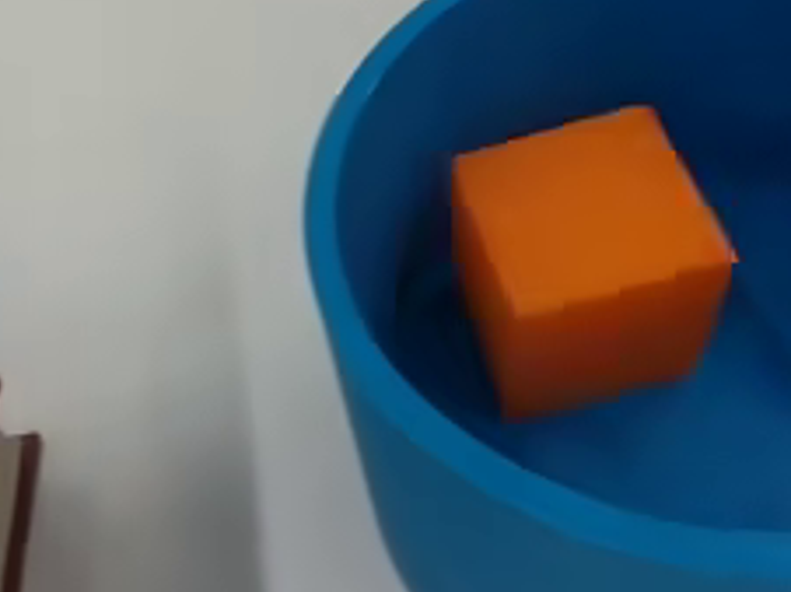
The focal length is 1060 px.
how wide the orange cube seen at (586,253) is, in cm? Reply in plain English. Side to side, the width of the orange cube seen at (586,253) is about 7 centimetres.
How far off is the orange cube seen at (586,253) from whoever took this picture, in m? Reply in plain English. The orange cube seen at (586,253) appears at a camera distance of 0.25 metres.
